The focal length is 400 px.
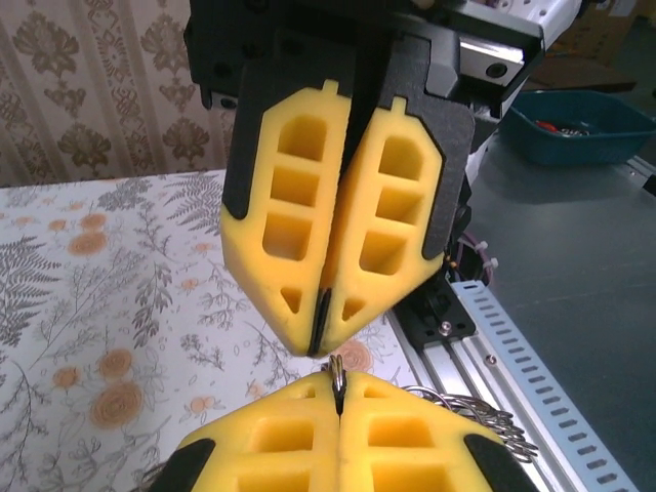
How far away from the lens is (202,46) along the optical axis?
0.111 m

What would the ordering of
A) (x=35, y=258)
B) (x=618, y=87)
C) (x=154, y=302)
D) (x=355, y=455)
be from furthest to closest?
(x=618, y=87) → (x=35, y=258) → (x=154, y=302) → (x=355, y=455)

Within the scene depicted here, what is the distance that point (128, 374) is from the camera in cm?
34.6

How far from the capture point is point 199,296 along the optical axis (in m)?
0.415

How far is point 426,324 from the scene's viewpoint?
1.308 feet

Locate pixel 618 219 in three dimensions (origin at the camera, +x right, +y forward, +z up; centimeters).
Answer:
(41.6, 57.3, 3.9)

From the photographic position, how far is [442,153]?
0.099 meters

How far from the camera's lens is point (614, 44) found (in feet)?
5.016

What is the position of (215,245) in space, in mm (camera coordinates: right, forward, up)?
(-137, 472, 1)

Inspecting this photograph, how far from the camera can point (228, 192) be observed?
90 millimetres

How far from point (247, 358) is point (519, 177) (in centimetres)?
51.1

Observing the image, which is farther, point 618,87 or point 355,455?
point 618,87

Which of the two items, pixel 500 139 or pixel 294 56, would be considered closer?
pixel 294 56

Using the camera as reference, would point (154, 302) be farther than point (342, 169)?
Yes

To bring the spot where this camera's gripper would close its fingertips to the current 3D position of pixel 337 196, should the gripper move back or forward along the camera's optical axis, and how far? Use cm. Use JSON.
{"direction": "forward", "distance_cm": 1.8}

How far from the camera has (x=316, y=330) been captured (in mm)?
95

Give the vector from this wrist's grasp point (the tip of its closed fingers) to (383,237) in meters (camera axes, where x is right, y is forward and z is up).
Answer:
(0.011, 0.004, 0.037)

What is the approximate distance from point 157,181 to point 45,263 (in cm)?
18.0

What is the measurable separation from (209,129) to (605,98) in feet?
2.375

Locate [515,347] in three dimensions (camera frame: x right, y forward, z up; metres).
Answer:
(0.184, 0.397, -0.101)

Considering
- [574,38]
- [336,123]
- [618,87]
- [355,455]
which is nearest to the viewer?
[355,455]

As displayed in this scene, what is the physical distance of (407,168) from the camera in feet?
0.339

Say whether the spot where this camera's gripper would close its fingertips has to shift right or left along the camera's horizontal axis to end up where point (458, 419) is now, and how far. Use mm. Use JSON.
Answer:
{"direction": "right", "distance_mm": 20}

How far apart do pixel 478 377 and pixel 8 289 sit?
474 millimetres

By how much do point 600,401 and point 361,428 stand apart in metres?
0.397

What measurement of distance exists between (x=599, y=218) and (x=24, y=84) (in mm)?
796

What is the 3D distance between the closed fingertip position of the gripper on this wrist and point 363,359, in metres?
0.291
